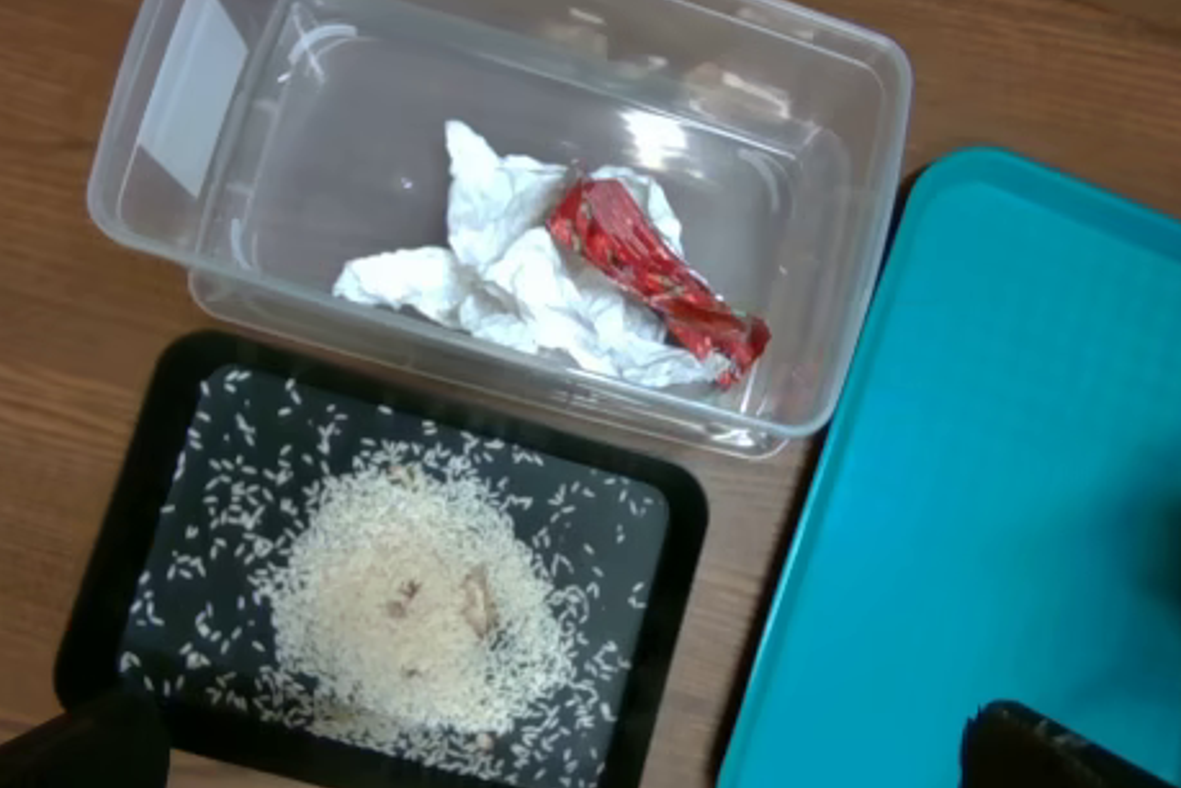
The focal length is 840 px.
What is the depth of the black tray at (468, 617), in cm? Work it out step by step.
True size ≈ 28.5 cm
Edges: (110, 515), (664, 673)
Size in the image = √((664 − 110)² + (673 − 515)²) = 576 px
Depth = focal length × true size ÷ size in the image = 840 × 28.5 ÷ 576 = 41.6 cm
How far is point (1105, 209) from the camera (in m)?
0.471
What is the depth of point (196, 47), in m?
0.368
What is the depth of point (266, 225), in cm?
43.2
